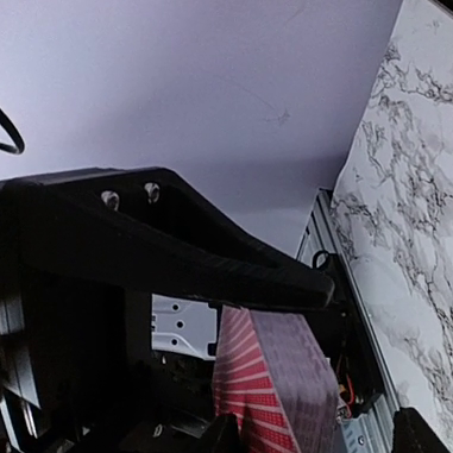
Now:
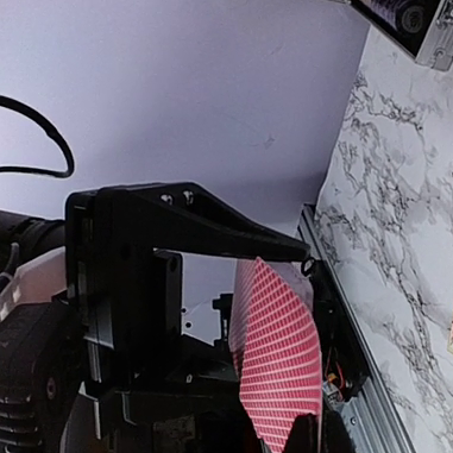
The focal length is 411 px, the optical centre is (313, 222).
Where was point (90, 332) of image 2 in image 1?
[11, 381]
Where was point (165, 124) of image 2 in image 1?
[168, 92]
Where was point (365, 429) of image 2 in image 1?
[374, 451]
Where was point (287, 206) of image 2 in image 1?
[300, 189]
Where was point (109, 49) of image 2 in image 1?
[107, 6]
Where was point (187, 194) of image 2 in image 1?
[149, 188]
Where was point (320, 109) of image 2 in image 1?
[343, 84]
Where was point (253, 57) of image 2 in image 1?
[270, 21]
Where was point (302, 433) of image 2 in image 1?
on the gripper
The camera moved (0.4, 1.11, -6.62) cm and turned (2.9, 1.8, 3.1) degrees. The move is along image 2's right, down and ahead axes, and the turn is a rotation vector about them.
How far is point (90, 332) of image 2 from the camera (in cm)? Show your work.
In image 1: (11, 381)
Lens distortion: too large to triangulate
Estimated depth ≈ 15.7 cm
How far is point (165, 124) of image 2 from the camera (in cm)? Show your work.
In image 1: (168, 92)
Lens distortion: too large to triangulate
Estimated depth ≈ 53.1 cm
